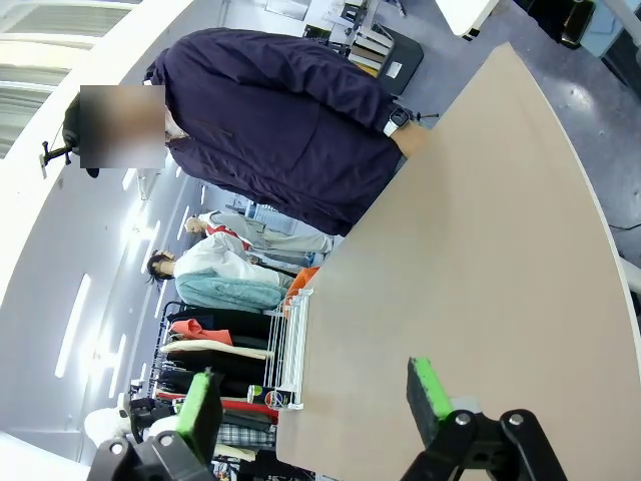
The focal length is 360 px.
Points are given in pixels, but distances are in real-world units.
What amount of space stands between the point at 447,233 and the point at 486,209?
8.9 centimetres

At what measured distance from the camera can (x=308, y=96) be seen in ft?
2.403

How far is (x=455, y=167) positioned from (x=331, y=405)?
603mm

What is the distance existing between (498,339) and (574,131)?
1214 millimetres

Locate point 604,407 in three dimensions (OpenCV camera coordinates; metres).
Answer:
(0.235, 0.132, 0.213)

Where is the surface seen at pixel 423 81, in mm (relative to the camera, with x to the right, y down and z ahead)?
(803, -1307, 2578)

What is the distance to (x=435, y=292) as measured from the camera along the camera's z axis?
521 mm

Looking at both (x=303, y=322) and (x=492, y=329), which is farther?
(x=303, y=322)

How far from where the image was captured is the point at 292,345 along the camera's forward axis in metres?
1.247

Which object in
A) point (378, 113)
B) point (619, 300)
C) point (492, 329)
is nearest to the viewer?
point (619, 300)

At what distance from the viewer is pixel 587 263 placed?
0.272 meters

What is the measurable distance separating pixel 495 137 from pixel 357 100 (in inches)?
12.47

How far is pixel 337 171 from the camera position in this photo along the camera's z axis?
2.589 ft

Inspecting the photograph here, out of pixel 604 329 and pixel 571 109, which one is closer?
pixel 604 329

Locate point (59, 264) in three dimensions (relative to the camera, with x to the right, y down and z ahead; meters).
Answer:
(-2.228, 0.140, 2.525)

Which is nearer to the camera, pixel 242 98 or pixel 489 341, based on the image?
pixel 489 341

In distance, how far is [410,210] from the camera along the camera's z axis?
0.659 metres

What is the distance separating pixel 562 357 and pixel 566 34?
1002 mm

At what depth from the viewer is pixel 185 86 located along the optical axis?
0.707 metres

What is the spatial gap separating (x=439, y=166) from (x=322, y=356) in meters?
0.604

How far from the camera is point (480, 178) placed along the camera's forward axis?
0.464 metres

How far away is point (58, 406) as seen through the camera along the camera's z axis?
2464mm

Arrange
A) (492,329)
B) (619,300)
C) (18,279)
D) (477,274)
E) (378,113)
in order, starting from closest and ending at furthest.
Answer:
(619,300), (492,329), (477,274), (378,113), (18,279)
